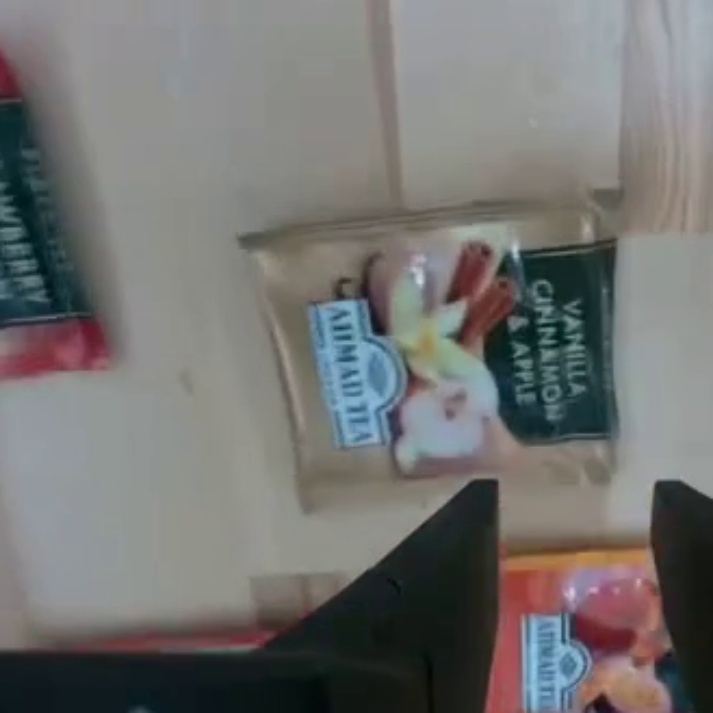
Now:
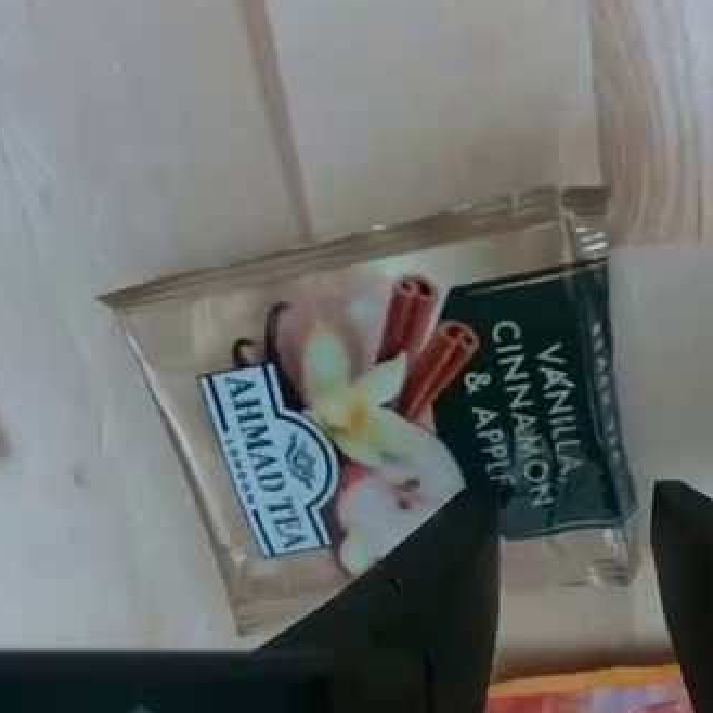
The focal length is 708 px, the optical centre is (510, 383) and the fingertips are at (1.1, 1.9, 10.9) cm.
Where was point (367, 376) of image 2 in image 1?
[436, 313]
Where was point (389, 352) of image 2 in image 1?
[454, 296]
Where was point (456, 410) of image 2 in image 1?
[499, 343]
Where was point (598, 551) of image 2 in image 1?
[589, 458]
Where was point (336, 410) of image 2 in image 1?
[410, 337]
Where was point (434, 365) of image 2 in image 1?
[487, 308]
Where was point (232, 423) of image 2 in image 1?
[328, 342]
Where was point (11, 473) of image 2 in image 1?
[127, 372]
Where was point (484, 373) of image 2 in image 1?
[523, 317]
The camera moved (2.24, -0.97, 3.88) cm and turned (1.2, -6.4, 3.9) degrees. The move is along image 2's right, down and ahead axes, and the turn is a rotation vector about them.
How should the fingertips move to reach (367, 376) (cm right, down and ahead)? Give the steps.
Match in image 1: (436, 313)
Lens distortion: small
Corrected for the turn = (436, 313) rotated by (-1.2, 6.4, -3.9) degrees = (511, 331)
Shift in x = 511 - 367 = 144 px
Pixels from centre = 511 - 510 = 1 px
Depth = (focal length × move right - pixels from centre × move ahead) / shift = (708 × 2.24 - 1 × 3.88) / 144 = (1585.92 - 3.88) / 144 = 1582.04 / 144 = 11.0 cm
Right of the camera = (x - centre x) × depth / focal length = (367 - 510) × 11.0 / 708 = -2.2 cm
Down from the camera = (y - centre y) × depth / focal length = (376 - 383) × 11.0 / 708 = -0.1 cm
From the fingertips = (right, down, depth) - fingertips = (-2.2, -0.1, 11.0) - (1.1, 1.9, 10.9) = (-3.3, -2.0, 0.1) cm
Is that point where the fingertips would close? maybe
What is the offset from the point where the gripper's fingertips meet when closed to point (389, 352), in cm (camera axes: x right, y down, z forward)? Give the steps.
Match in image 1: (454, 296)
Lens distortion: small
Corrected for the turn = (454, 296) rotated by (-1.2, 6.4, -3.9) degrees = (528, 313)
Shift in x = 528 - 389 = 139 px
Pixels from centre = 528 - 510 = 18 px
Depth = (focal length × move right - pixels from centre × move ahead) / shift = (708 × 2.24 - 18 × 3.88) / 139 = (1585.92 - 69.84) / 139 = 1516.08 / 139 = 10.9 cm
Right of the camera = (x - centre x) × depth / focal length = (389 - 510) × 10.9 / 708 = -1.9 cm
Down from the camera = (y - centre y) × depth / focal length = (352 - 383) × 10.9 / 708 = -0.5 cm
From the fingertips = (right, down, depth) - fingertips = (-1.9, -0.5, 10.9) - (1.1, 1.9, 10.9) = (-3.0, -2.4, 0.0) cm
Is that point where the fingertips would close? no
